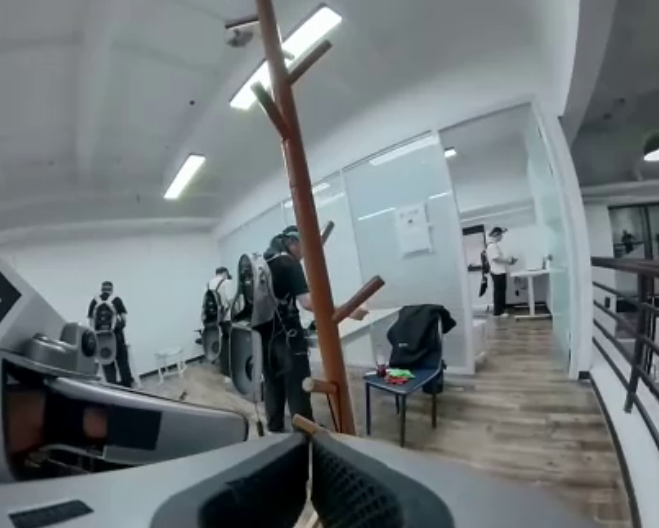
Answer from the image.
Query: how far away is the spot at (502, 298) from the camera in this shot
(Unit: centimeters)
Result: 438.0 cm
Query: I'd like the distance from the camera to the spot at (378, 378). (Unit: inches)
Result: 61.0 in
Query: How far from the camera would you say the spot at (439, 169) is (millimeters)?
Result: 2389 mm
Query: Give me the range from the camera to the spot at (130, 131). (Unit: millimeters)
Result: 2866 mm
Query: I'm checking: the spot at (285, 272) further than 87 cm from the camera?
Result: Yes
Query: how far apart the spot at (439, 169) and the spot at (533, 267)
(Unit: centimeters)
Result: 343.2 cm
